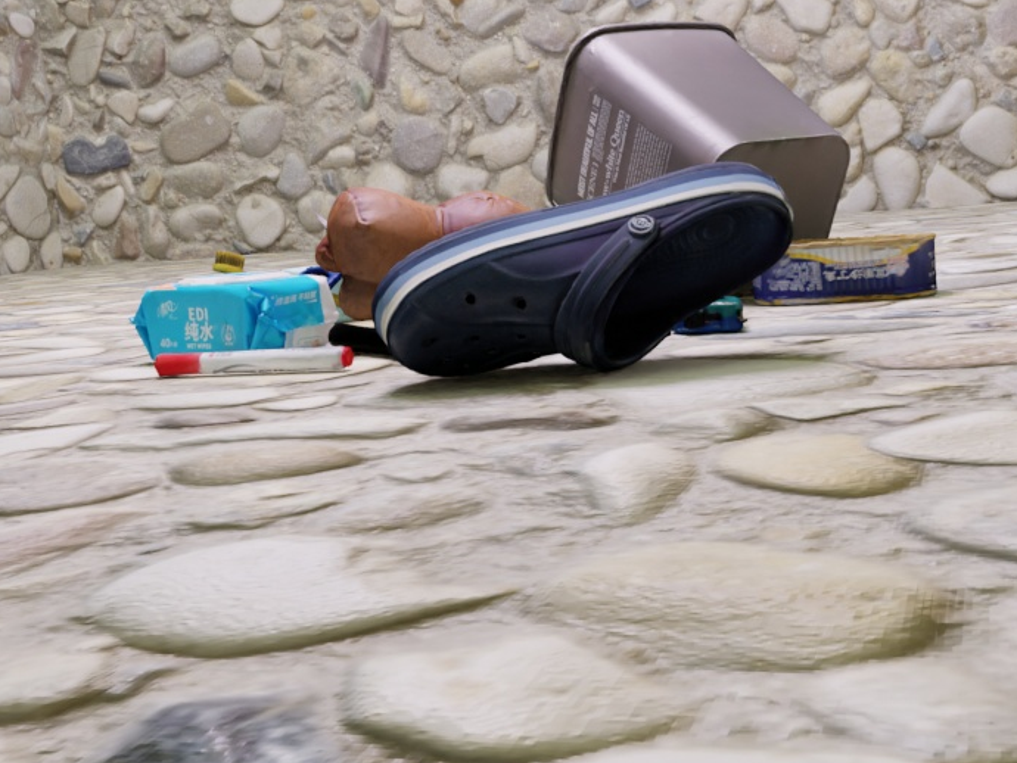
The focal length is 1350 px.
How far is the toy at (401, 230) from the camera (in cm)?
114.2
